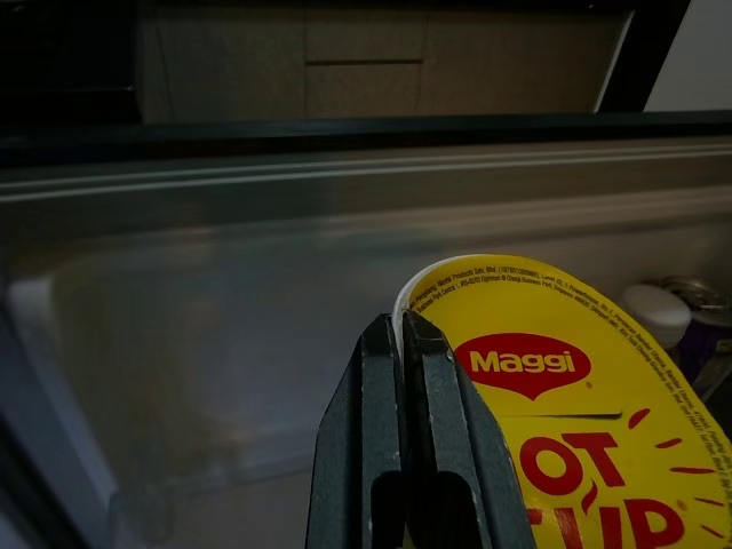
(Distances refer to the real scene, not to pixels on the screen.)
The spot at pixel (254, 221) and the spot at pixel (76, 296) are 3.1 inches apart.
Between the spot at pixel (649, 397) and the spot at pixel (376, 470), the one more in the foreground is the spot at pixel (376, 470).
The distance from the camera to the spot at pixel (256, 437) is 11.5 inches.
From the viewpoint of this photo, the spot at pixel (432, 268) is 5.4 inches away.
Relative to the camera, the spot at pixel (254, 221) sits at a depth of 7.7 inches.
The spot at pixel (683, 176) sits 9.7 inches from the camera.
